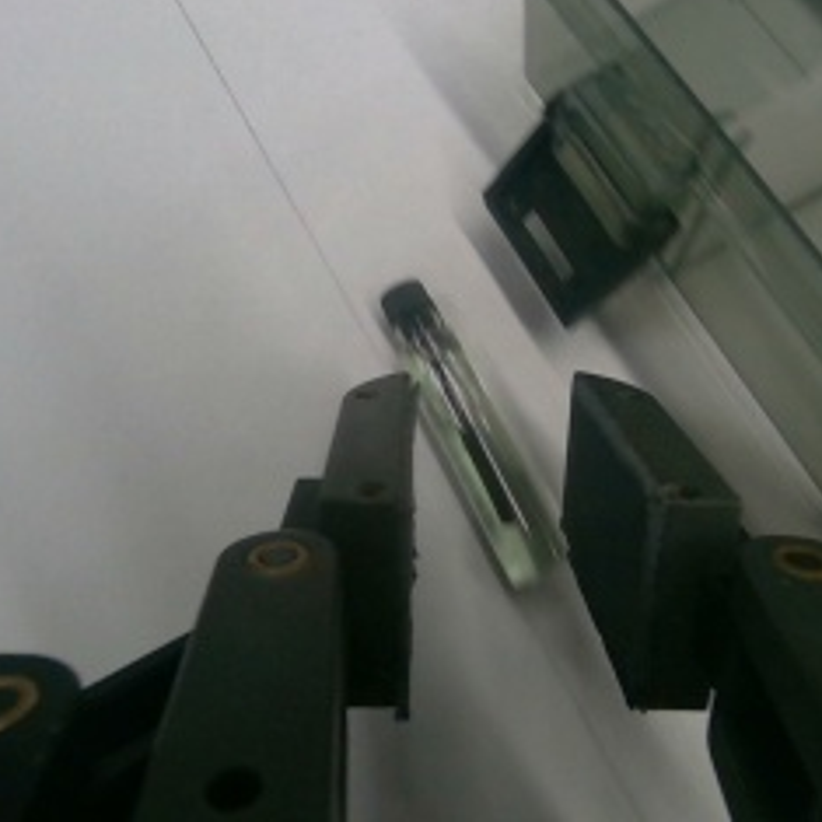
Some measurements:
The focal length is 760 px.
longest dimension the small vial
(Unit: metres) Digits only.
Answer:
0.053
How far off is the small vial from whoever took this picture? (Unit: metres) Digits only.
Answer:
0.123
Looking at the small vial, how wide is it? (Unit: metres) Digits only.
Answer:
0.011
